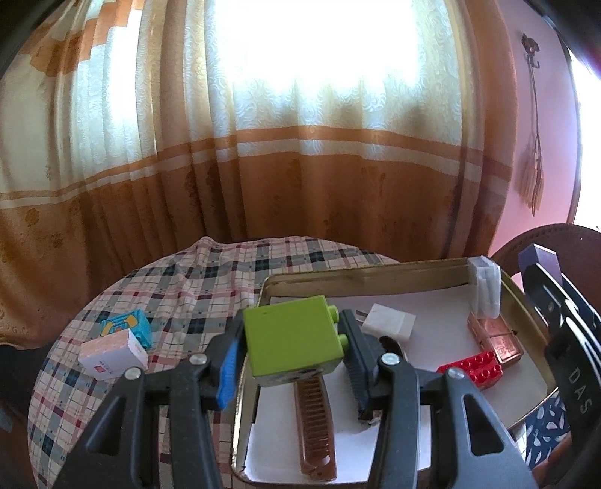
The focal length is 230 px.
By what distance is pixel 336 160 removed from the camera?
47.1 cm

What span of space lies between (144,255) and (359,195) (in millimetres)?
874

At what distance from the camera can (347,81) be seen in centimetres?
39.3

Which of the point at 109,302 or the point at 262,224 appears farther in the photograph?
the point at 262,224

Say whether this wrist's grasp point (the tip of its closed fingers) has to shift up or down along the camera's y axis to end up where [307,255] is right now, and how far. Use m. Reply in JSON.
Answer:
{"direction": "up", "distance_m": 0.038}

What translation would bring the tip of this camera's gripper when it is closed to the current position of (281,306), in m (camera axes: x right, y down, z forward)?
(-0.005, -0.013, -0.030)

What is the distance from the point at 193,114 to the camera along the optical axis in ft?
1.595

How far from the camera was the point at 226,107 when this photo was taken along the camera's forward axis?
1.516 feet

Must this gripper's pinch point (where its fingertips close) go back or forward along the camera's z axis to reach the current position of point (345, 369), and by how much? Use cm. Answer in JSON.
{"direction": "forward", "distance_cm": 5.4}

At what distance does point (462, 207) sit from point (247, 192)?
0.499 metres

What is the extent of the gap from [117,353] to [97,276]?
3.819 feet

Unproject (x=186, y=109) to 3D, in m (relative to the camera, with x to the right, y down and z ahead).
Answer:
(-0.289, -0.400, 0.475)

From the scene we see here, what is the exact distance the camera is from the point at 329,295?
0.256 metres

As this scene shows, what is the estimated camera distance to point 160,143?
524 mm

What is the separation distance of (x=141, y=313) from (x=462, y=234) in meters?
0.588

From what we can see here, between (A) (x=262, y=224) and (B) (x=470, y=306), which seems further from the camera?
(A) (x=262, y=224)

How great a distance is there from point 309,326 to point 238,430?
0.092 meters

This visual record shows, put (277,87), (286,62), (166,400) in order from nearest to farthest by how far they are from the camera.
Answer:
(166,400) < (286,62) < (277,87)

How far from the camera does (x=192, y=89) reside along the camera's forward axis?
1.463 ft

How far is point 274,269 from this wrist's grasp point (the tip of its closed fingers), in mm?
202

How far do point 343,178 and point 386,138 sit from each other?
0.136 metres

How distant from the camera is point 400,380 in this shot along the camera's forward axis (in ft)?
0.208

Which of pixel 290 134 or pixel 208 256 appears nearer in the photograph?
pixel 208 256

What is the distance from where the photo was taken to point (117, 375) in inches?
6.74

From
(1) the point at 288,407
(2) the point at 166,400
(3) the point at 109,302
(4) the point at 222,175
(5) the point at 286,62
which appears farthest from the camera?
(4) the point at 222,175

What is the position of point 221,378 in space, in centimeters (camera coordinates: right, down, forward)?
(-2.5, 4.2, 6.9)

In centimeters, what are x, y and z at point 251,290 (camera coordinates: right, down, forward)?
(-5.6, 4.2, 29.7)
